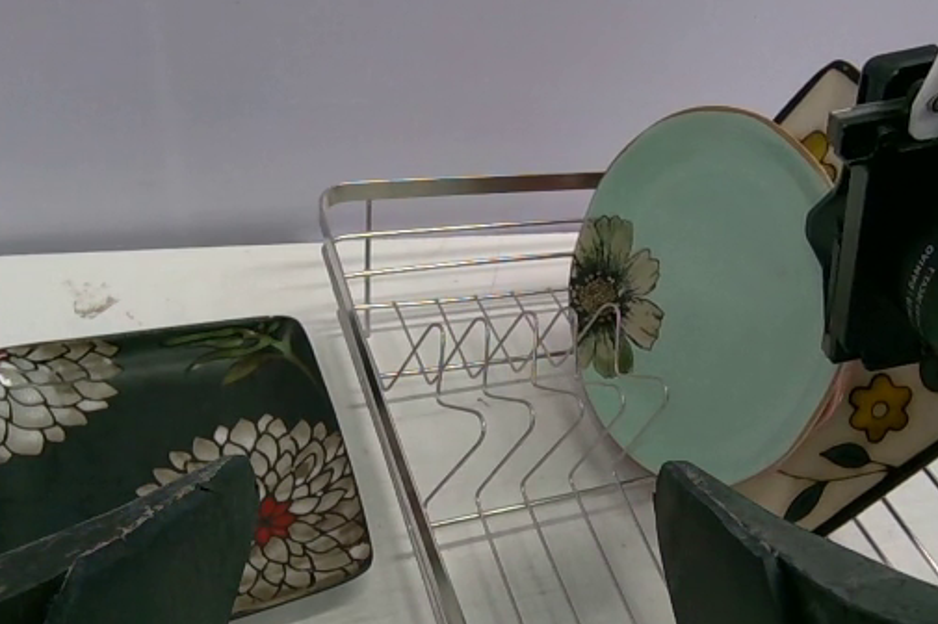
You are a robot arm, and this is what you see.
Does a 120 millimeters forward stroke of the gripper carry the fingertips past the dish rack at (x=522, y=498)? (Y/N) N
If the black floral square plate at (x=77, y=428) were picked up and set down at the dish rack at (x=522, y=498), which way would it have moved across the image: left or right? Right
